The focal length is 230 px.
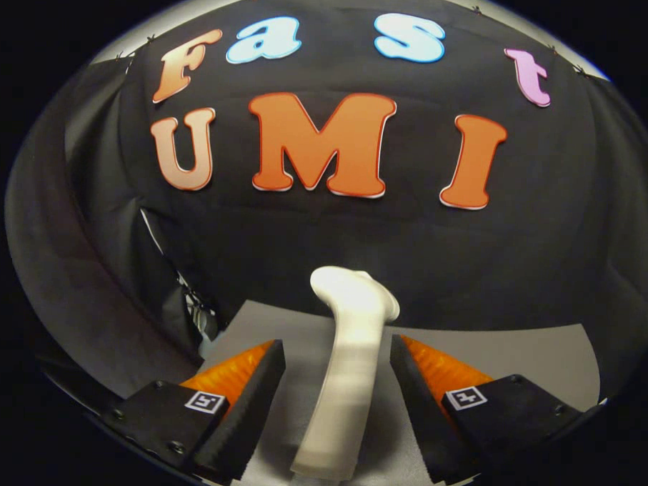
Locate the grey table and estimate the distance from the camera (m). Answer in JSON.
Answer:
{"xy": [518, 355], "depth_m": 0.196}

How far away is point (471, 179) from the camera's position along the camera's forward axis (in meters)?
0.494

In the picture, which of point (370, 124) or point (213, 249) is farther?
point (213, 249)

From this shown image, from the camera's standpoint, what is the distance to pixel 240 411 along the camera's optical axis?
0.067m

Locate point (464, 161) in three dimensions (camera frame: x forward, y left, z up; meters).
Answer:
(0.471, -0.341, 0.236)

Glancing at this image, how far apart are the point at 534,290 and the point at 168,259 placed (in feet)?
5.482

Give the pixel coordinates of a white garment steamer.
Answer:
(343, 398)

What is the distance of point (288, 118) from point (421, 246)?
0.540m

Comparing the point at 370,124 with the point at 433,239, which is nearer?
the point at 370,124

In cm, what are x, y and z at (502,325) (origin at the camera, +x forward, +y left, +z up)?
(78.1, -81.8, -43.2)

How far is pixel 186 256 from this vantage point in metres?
0.922

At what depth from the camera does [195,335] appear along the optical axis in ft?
3.459

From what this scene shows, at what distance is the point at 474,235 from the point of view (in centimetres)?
58.0

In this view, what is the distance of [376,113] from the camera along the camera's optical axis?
0.449 meters

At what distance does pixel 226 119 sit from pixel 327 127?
0.906 feet

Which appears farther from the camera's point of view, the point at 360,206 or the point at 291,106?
the point at 360,206

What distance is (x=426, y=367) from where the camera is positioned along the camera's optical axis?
0.103 m

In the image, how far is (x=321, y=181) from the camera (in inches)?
22.86

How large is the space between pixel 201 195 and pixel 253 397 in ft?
2.480

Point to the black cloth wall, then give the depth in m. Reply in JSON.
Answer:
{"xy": [518, 269], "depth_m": 0.606}
